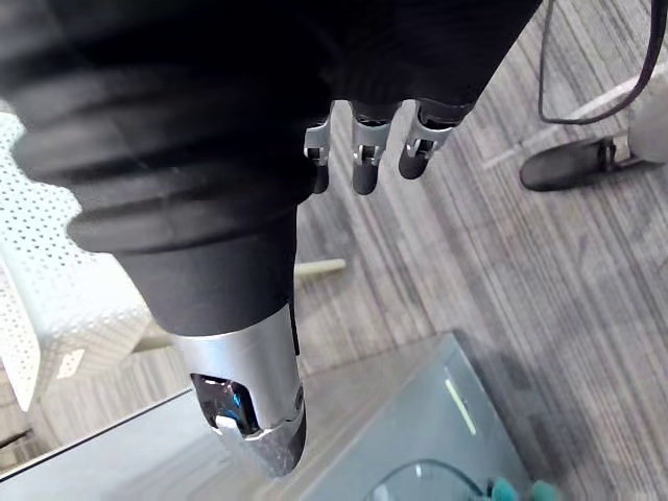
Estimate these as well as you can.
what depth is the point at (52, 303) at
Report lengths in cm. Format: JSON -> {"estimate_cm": 35.5}
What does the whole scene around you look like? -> Your black hand with silver and black fingers fills the upper part of the view, above a floor of streaky grey planks. A white basket full of small holes sits on the left, and a pale grey, shiny surface with something teal at its edge is at the bottom. On the right, a dark shoe-like shape and a black cable can be seen.
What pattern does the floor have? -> Grey, streaky wood grain
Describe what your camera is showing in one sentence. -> A black and silver robotic hand reaches over a wood-look floor, with a white perforated basket on the left and a smooth grey surface below.
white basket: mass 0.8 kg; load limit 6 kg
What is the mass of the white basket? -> The white basket has a mass of 0.8 kg.
